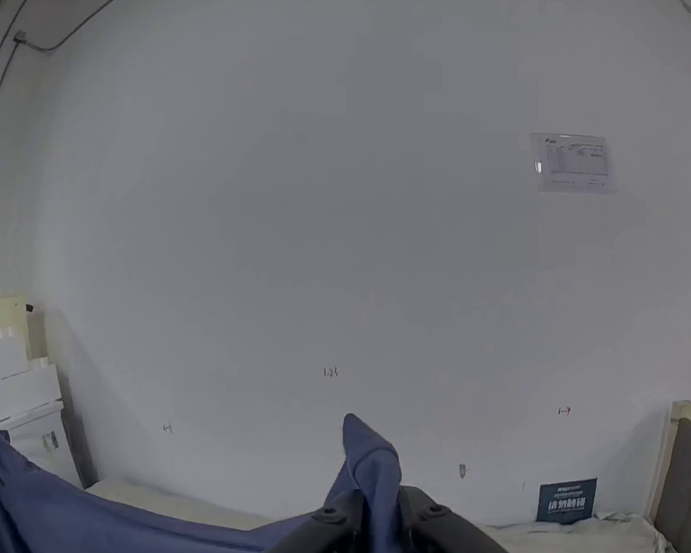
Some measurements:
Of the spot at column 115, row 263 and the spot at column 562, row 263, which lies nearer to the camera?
the spot at column 562, row 263
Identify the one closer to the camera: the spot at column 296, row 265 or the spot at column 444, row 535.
the spot at column 444, row 535
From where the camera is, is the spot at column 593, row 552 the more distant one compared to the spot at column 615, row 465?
no
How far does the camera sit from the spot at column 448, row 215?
around 81.1 centimetres
